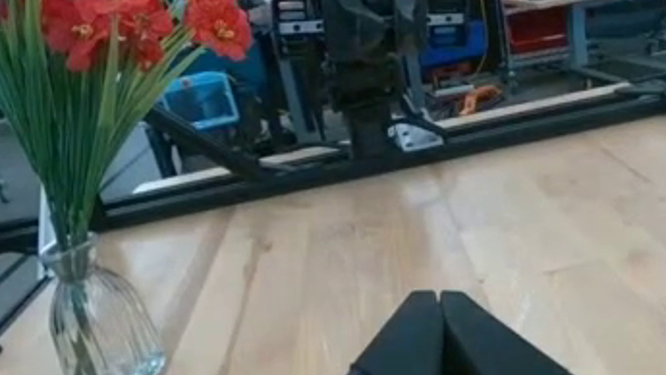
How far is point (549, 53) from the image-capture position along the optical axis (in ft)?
12.613

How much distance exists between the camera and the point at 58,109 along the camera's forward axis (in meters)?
0.373

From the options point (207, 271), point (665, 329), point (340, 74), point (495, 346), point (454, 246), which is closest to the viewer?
point (495, 346)

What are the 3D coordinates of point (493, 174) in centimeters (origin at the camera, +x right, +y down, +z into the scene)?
(17.6, -1.3, 66.7)

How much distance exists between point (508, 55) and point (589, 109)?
11.098 ft

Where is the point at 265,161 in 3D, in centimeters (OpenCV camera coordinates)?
(-8.7, -3.4, 83.5)

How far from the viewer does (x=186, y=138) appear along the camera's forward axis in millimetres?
741

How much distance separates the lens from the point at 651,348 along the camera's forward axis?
0.349 m

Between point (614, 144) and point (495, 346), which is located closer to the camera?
point (495, 346)

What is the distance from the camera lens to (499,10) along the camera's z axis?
12.923ft

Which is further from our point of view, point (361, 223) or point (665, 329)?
point (361, 223)

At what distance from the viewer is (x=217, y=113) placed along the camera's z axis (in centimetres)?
257.1

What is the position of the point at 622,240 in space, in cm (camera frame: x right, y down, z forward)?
(22.9, 4.2, 47.1)

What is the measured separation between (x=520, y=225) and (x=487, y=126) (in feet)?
0.894

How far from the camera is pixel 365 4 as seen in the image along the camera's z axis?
22.79 inches

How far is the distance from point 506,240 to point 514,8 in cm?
354.5

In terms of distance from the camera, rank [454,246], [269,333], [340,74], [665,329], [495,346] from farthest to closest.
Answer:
[340,74] > [454,246] > [269,333] > [665,329] > [495,346]

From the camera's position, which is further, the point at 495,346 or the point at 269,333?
the point at 269,333

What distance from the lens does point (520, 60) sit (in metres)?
3.934

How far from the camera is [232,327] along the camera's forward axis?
491 mm

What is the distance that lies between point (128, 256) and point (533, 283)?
0.441 m

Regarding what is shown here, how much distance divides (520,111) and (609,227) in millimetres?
348

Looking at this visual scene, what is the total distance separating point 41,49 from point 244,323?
0.244 metres
